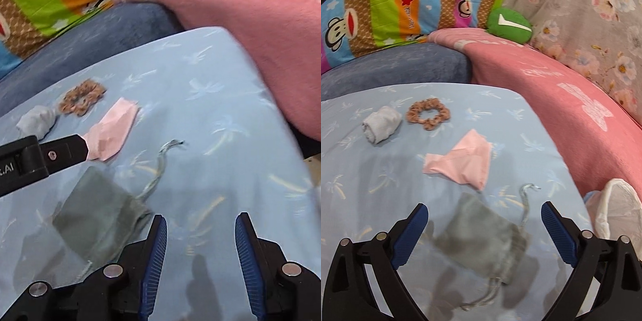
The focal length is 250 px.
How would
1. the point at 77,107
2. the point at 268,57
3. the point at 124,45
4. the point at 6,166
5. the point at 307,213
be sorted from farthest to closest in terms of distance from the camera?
the point at 124,45 → the point at 268,57 → the point at 77,107 → the point at 307,213 → the point at 6,166

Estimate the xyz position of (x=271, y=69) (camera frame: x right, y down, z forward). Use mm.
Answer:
(195, -167, 406)

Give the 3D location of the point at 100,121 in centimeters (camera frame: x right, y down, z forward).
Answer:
(-7.8, -5.0, 32.1)

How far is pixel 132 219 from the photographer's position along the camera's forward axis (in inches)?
8.12

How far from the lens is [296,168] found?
0.18m

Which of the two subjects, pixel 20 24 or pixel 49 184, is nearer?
pixel 49 184

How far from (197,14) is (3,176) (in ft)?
1.87

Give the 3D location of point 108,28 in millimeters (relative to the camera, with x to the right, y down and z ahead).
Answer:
(-170, -395, 687)

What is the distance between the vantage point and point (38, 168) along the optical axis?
0.10m

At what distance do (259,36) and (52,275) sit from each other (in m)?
0.46

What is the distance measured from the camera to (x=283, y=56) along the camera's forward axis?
1.173 feet

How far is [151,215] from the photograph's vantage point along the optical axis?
206 mm

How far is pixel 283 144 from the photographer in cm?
20.0

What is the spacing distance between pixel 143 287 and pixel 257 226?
11.6 centimetres

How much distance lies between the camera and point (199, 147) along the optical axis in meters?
0.23

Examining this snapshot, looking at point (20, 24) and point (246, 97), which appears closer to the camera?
point (246, 97)

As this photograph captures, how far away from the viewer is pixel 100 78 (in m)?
0.42

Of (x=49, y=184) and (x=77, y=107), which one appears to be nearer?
(x=49, y=184)

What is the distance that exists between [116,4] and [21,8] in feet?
1.33

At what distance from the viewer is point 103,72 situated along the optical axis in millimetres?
432

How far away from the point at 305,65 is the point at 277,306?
37.4cm

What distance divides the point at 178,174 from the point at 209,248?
7.5cm

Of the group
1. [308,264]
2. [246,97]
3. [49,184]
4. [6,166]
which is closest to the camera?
[6,166]
